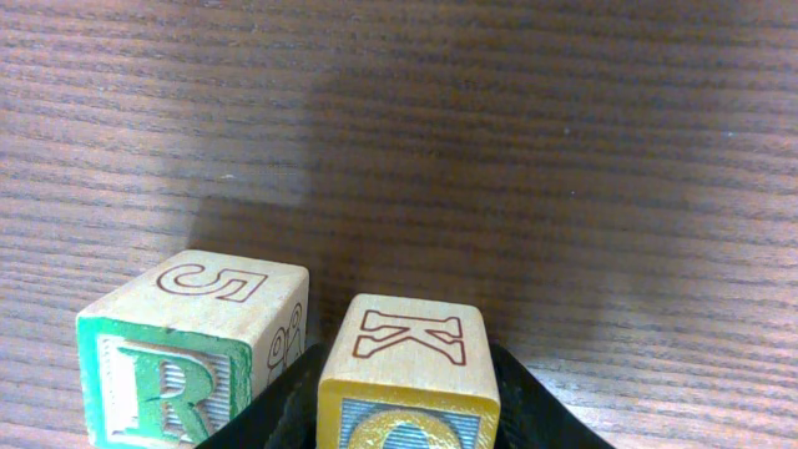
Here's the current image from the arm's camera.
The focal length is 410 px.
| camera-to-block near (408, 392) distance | 65 mm |
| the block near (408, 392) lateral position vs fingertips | 2 mm right |
